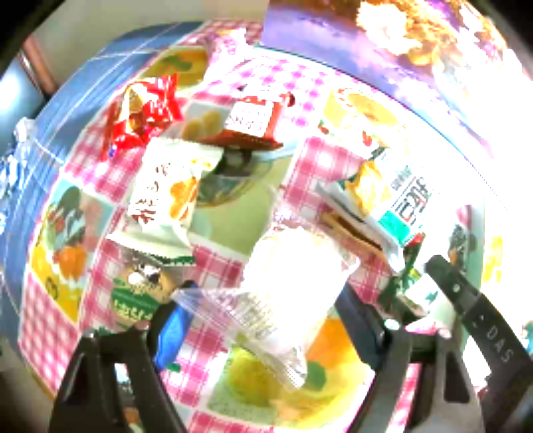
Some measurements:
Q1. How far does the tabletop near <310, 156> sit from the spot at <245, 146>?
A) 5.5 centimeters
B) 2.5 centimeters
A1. A

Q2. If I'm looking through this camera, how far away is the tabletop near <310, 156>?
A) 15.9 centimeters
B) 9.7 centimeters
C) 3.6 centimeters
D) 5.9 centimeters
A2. A

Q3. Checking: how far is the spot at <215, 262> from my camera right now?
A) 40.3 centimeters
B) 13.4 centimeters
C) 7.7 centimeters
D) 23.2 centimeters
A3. B

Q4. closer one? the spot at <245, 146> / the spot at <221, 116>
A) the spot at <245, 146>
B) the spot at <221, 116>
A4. A

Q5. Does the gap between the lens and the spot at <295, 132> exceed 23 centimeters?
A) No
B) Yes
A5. A

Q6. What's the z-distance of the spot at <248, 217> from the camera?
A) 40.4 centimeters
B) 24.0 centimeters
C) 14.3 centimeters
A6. C

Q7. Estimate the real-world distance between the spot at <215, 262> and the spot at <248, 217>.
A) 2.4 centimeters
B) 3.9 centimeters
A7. B

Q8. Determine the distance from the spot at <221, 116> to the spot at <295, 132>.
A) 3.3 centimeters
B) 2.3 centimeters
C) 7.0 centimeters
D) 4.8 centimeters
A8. C

